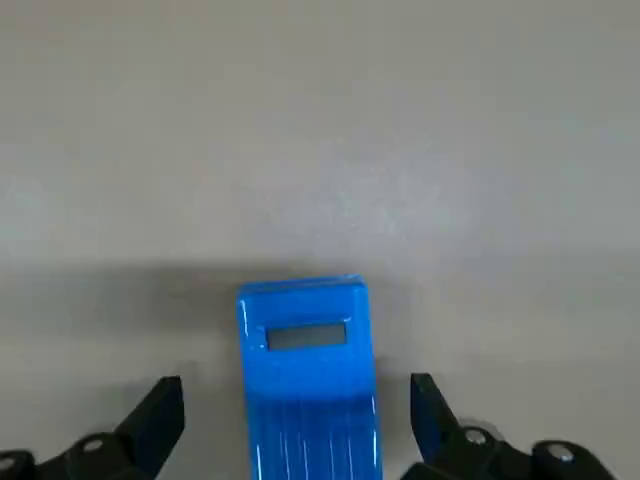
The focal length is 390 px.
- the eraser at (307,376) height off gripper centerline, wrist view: up: 0.4 cm
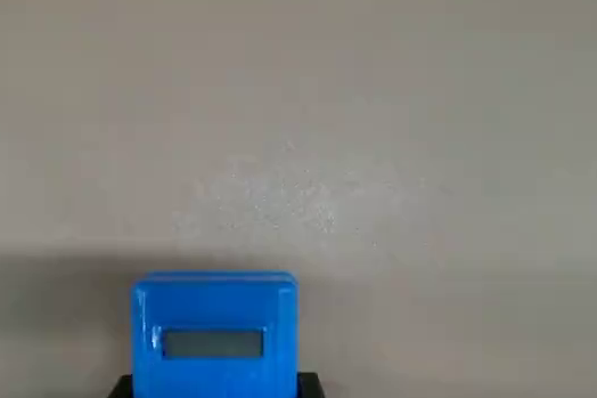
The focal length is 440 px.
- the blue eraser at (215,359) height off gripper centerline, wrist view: up: 2.0 cm
